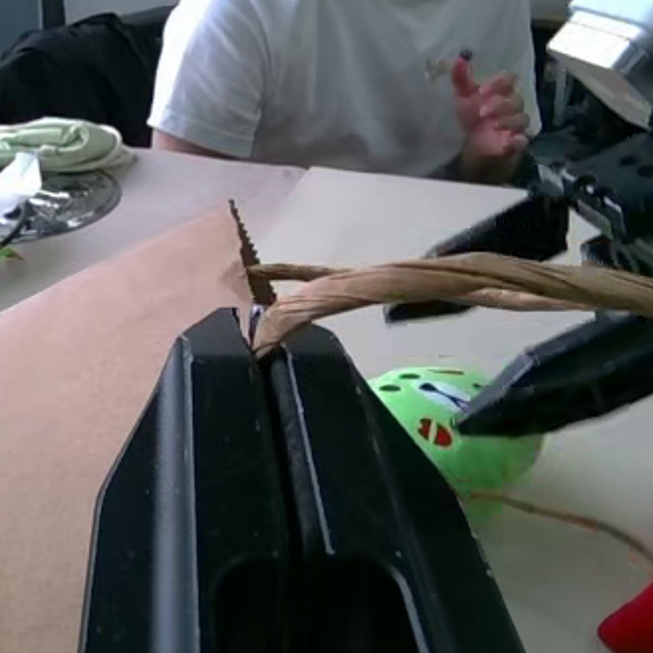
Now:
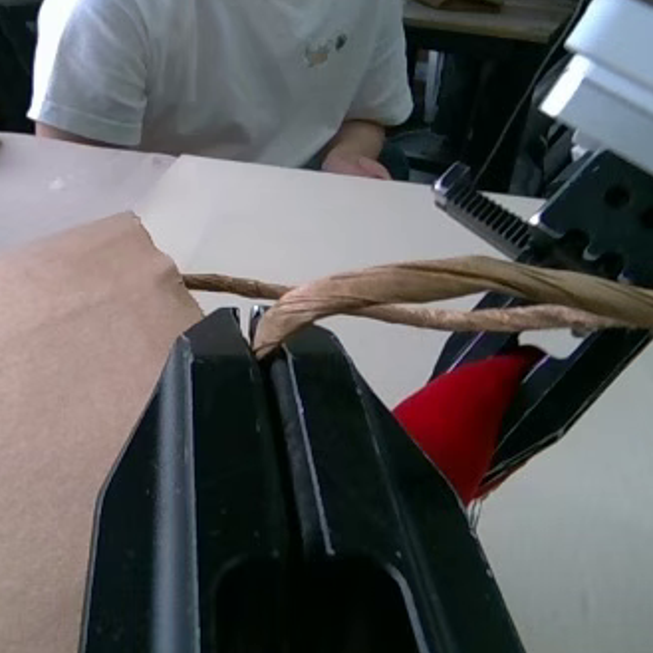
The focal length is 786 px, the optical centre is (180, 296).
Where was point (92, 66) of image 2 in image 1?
[213, 79]
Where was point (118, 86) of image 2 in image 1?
[236, 98]
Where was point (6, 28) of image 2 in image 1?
[137, 47]
